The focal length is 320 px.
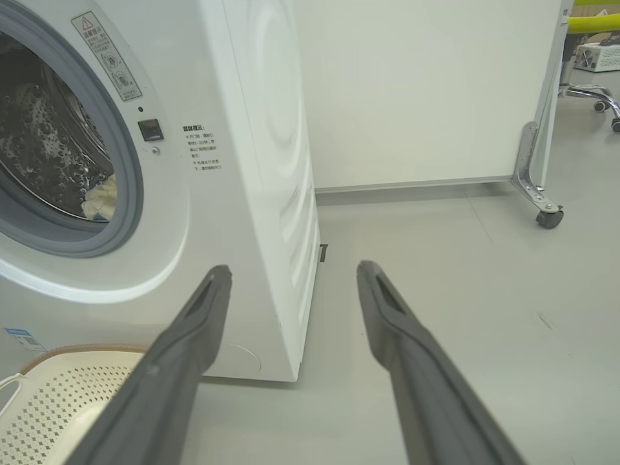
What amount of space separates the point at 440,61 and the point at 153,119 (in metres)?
0.77

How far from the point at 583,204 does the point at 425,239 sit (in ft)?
1.60

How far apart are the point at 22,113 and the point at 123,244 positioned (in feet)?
1.31

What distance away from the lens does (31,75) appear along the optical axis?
0.57 meters

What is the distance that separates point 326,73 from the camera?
84.8 centimetres

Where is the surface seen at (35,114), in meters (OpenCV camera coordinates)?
(-0.540, -0.232, 0.587)

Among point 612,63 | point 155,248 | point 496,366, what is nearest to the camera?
point 155,248

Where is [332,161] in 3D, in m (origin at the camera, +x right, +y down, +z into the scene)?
(0.068, -0.220, 0.987)

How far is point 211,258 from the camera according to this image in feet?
1.31

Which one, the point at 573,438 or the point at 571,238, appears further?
the point at 571,238

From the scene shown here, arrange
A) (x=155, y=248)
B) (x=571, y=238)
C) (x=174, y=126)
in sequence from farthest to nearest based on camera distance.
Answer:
1. (x=571, y=238)
2. (x=155, y=248)
3. (x=174, y=126)

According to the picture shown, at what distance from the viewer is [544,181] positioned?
1.03m

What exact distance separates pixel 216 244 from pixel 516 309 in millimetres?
613

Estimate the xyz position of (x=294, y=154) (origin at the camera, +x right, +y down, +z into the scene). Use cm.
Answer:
(-2.7, -13.7, 56.1)

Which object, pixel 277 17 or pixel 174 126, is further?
pixel 277 17

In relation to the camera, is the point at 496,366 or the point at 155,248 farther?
the point at 496,366

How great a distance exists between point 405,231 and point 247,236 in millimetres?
649

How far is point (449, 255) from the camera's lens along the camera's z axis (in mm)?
817

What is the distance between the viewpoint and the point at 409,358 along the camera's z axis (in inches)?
3.01

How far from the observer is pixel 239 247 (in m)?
0.38

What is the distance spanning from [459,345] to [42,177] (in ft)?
2.68

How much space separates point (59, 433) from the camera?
1.716ft

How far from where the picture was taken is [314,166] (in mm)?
995
